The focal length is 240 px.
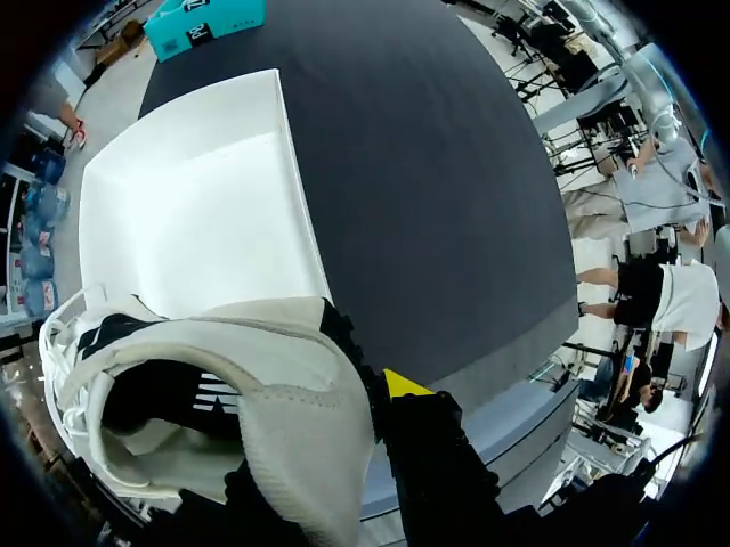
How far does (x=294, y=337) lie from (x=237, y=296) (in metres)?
0.276

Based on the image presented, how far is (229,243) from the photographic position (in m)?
0.310

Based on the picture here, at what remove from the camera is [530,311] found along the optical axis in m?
0.444

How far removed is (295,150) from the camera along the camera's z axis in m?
0.329

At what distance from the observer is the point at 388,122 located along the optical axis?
36.2cm

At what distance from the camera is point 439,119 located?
1.263 ft

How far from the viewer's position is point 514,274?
42.8 centimetres

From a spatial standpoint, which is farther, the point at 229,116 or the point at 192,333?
the point at 229,116

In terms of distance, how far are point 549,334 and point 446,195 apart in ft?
1.452

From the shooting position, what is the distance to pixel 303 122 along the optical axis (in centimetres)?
33.0

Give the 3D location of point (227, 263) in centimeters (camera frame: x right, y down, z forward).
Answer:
(-19.6, -2.2, 31.0)

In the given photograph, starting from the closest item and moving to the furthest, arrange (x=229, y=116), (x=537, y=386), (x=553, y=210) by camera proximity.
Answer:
(x=229, y=116)
(x=553, y=210)
(x=537, y=386)

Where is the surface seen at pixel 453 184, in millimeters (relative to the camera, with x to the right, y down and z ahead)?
(163, -172, 391)

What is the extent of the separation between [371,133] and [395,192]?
4.47 inches

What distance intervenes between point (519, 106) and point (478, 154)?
32.7 cm

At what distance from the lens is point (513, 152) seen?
1.415 ft

